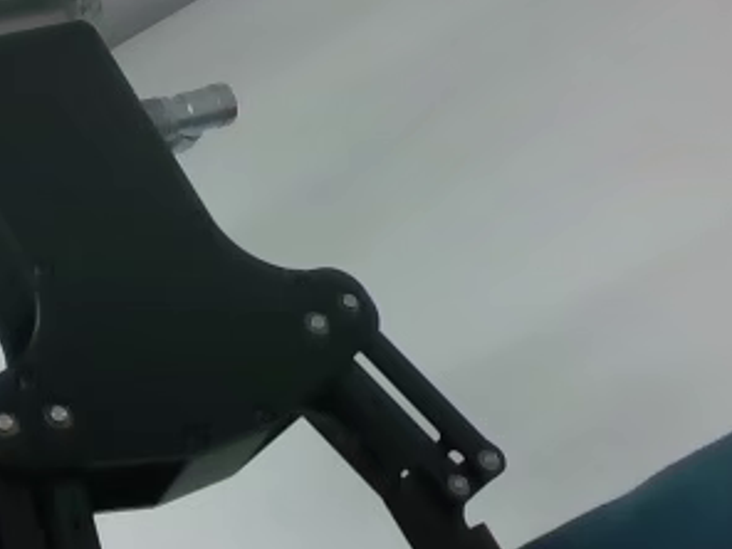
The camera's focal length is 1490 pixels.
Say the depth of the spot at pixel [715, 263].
0.472 meters

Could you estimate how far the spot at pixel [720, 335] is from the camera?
0.445 meters

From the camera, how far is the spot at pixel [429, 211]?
0.551 meters

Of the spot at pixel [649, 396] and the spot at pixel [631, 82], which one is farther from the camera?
the spot at pixel [631, 82]

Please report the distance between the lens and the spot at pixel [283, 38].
0.709 meters

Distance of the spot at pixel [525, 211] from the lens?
0.529 meters

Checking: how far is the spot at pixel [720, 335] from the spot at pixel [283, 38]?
0.326 meters

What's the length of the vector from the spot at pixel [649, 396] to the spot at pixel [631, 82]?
0.168 meters

